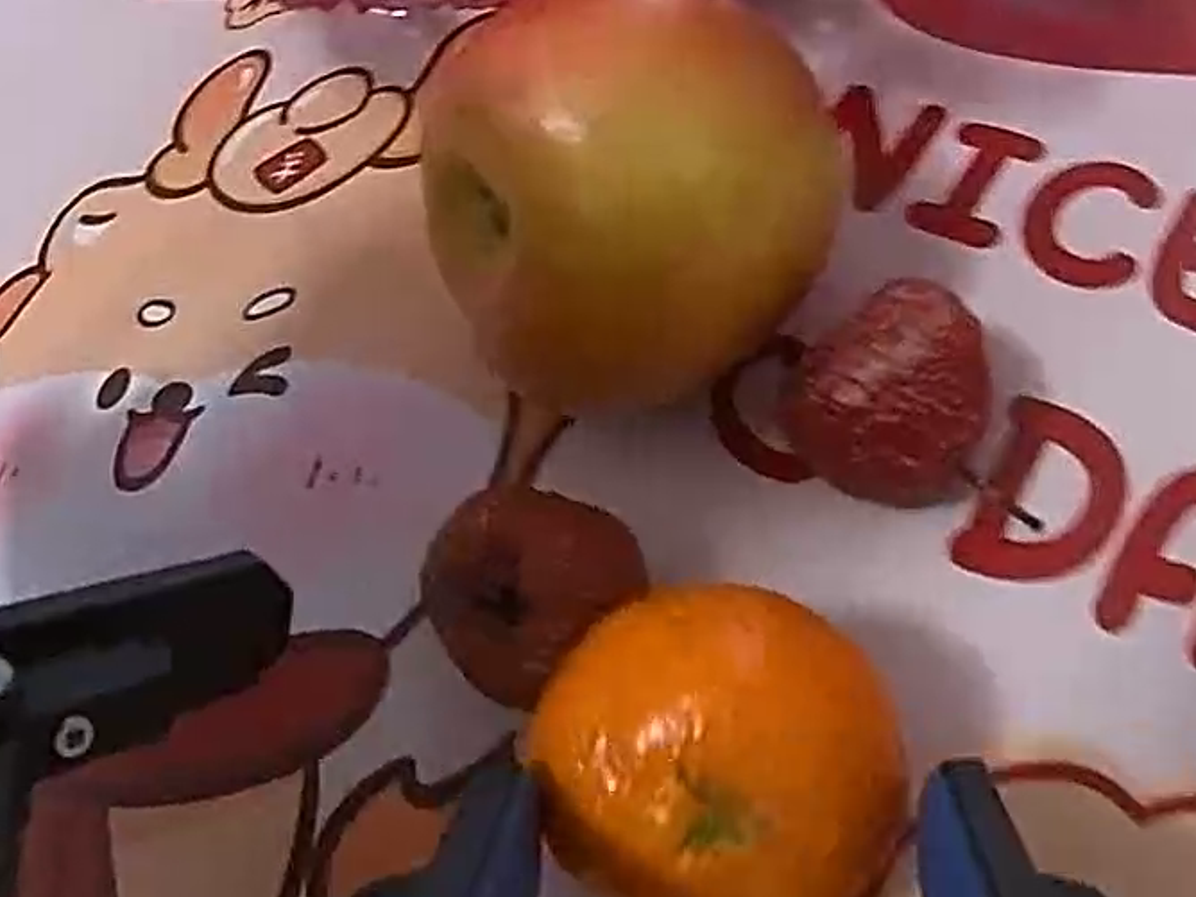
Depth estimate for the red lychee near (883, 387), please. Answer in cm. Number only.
14.9

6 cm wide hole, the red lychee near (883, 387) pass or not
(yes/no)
Yes

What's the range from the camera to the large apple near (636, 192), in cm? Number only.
13.7

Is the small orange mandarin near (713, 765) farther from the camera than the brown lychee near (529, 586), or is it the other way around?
brown lychee

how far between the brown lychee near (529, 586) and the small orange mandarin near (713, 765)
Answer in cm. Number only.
4.2

